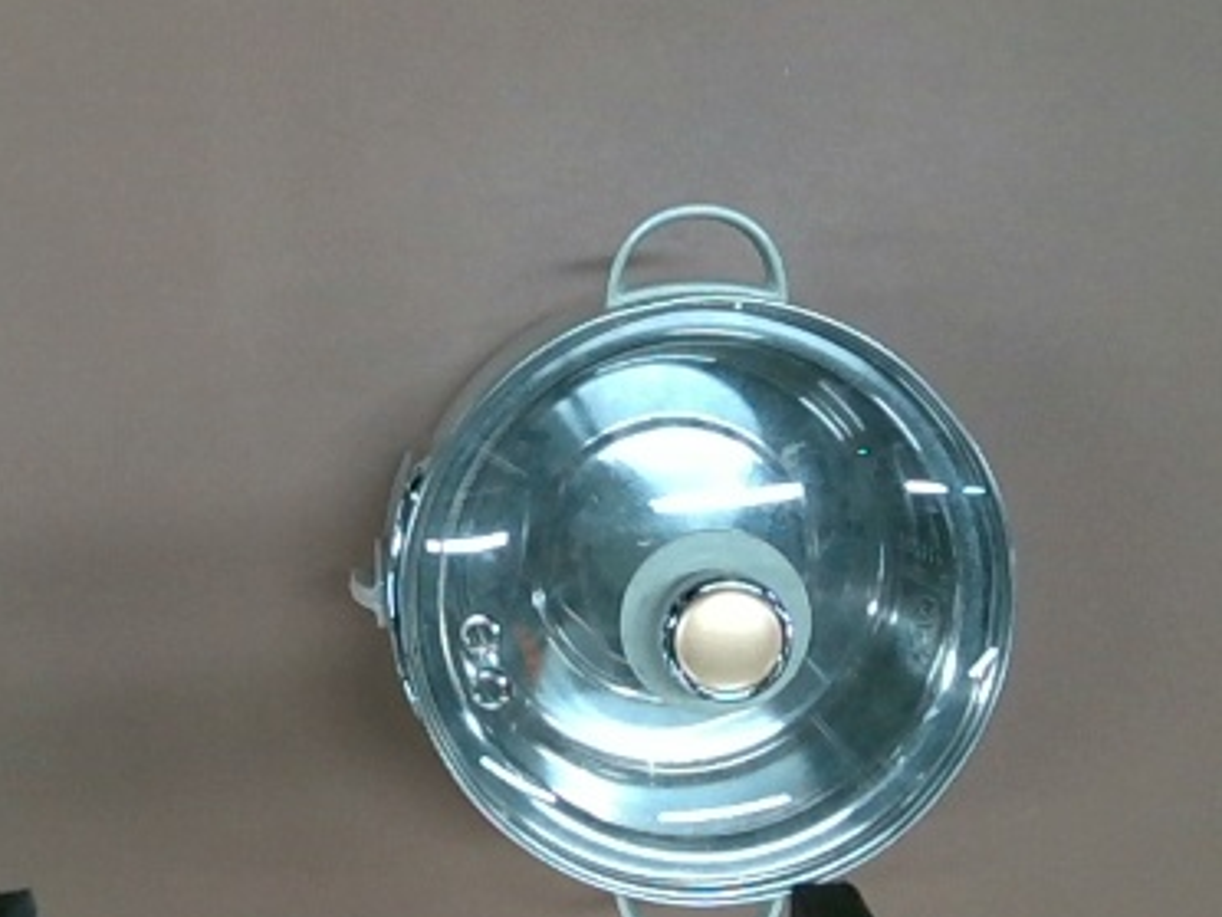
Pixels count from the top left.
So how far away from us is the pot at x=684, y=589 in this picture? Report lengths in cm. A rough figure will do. 46 centimetres
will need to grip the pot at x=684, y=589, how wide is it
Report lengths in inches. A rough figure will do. 10 inches
